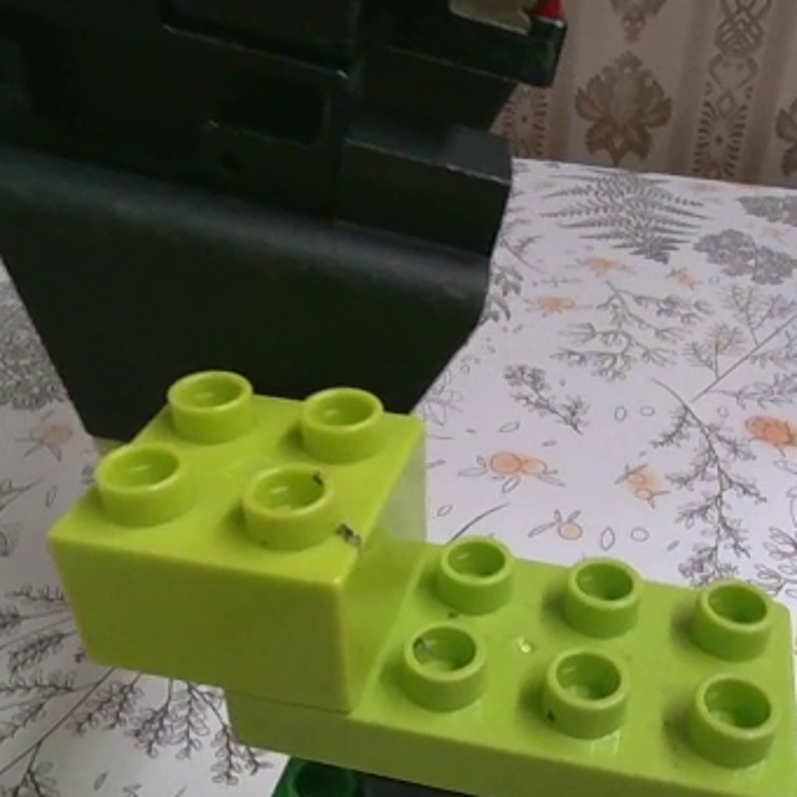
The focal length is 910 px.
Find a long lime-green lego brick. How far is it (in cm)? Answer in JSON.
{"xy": [695, 770], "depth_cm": 9.1}
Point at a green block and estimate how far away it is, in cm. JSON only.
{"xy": [237, 552], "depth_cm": 8.7}
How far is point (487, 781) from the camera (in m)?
0.10
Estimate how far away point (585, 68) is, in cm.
63.0
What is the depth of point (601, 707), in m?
0.09
